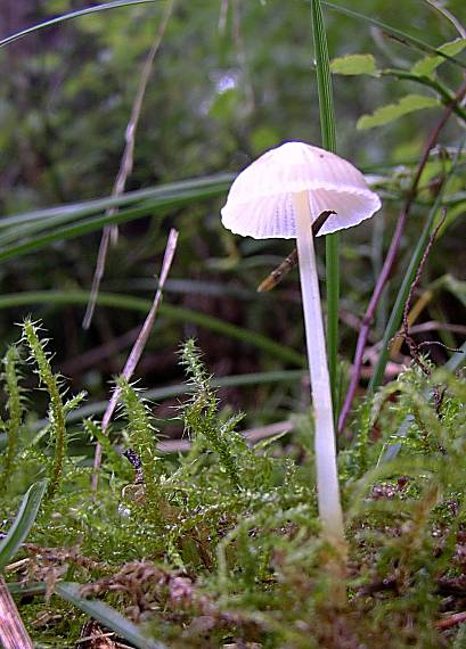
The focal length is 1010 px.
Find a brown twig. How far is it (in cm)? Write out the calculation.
Position in the image: (138, 347)
Edge pixels: (92, 489), (177, 233)
Apparent size = sqrt((177 - 92)^2 + (489 - 233)^2) = 270 px
Real size: about 4.1 cm
Depth = focal length * real size / apparent size = 1010 * 4.1 / 270 = 15.3 cm
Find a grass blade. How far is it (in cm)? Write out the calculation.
Position in the image: (407, 285)
Edge pixels: (368, 392), (462, 146)
Apparent size = sqrt((462 - 368)^2 + (392 - 146)^2) = 263 px
Real size: about 3.9 cm
Depth = focal length * real size / apparent size = 1010 * 3.9 / 263 = 15.0 cm
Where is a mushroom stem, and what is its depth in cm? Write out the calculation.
Position in the image: (317, 376)
Edge pixels: (303, 191), (341, 550)
Apparent size = sqrt((341 - 303)^2 + (550 - 191)^2) = 361 px
Real size: about 4.3 cm
Depth = focal length * real size / apparent size = 1010 * 4.3 / 361 = 12.0 cm
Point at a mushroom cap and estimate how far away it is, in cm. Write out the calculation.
Position in the image: (294, 177)
Edge pixels: (227, 200), (366, 185)
Apparent size = sqrt((366 - 227)^2 + (200 - 185)^2) = 140 px
Real size: about 1.7 cm
Depth = focal length * real size / apparent size = 1010 * 1.7 / 140 = 12.3 cm
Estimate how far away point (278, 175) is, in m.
0.121
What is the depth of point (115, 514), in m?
0.137
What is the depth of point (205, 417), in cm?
13.3
